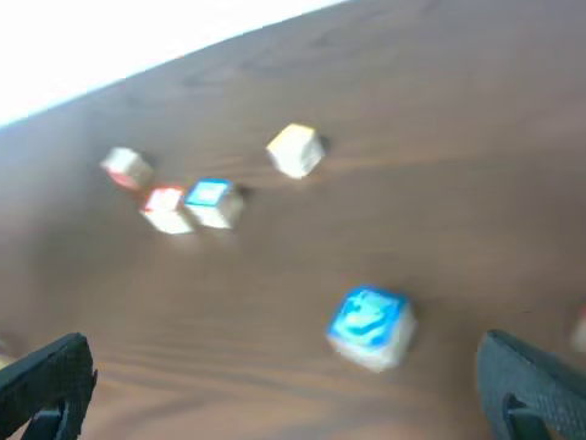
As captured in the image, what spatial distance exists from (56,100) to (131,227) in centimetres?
51.9

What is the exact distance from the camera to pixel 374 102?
1.211ft

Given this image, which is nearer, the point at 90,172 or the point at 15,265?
the point at 15,265

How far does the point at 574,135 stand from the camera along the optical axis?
0.868 ft

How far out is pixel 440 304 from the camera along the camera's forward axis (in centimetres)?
23.1

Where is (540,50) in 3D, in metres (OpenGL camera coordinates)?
(0.199, 0.137, -0.324)

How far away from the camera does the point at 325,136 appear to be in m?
0.36

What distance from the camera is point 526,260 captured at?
0.745 ft

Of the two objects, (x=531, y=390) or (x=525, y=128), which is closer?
(x=531, y=390)

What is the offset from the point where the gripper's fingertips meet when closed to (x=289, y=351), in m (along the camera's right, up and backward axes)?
(0.002, -0.048, -0.155)

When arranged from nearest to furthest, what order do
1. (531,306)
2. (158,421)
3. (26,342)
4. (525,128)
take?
(531,306) < (158,421) < (525,128) < (26,342)

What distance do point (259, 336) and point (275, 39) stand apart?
0.42 m

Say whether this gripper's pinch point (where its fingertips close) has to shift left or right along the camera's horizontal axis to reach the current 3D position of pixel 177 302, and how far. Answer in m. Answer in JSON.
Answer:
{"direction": "left", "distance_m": 0.088}

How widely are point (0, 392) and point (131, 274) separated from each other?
309 millimetres

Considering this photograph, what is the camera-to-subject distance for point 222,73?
53.7cm

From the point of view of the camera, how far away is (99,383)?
294 millimetres

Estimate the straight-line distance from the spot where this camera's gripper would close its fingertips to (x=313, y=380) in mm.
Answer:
151

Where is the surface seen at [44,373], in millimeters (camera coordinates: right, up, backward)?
(-49, -30, -76)

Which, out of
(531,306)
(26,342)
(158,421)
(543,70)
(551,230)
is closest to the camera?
(531,306)

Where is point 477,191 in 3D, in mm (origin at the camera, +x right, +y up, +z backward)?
(123, 19, -267)

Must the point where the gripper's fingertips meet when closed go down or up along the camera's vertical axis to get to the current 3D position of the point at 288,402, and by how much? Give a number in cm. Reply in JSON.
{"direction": "down", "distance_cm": 7.2}

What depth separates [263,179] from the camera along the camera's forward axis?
1.193 ft

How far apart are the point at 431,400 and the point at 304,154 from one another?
204mm

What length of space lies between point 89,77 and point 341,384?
2.357ft

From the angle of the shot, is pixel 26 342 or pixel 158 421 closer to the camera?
pixel 158 421

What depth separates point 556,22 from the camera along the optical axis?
337 mm

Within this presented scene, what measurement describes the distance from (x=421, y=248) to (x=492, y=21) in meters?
0.26
